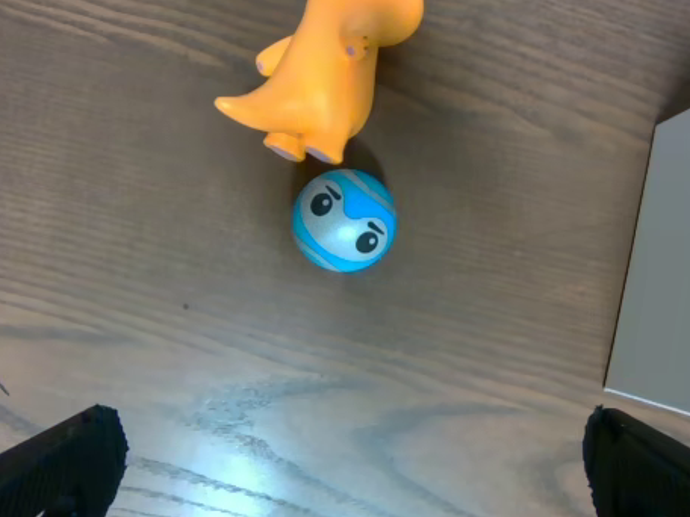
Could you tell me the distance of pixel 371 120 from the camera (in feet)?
1.06

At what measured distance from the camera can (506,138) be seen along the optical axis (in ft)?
1.07

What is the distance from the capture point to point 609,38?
339mm

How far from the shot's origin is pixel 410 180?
0.32 meters

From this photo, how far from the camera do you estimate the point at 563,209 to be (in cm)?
32.6

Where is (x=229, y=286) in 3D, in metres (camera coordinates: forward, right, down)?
(0.306, -0.072, 0.017)

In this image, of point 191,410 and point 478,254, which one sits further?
point 478,254

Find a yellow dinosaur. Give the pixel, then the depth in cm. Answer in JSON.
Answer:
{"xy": [330, 64], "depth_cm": 25.9}

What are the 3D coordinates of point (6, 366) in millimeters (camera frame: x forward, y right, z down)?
(293, -203, 65)

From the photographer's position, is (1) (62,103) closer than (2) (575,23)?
Yes

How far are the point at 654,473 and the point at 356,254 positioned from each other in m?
0.19

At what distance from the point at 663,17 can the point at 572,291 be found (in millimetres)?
208

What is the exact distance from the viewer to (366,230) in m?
0.26

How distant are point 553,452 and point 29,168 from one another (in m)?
0.38

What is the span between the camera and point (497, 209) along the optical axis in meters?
0.32

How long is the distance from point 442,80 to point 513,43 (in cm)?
5.8

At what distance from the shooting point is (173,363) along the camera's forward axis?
300 millimetres
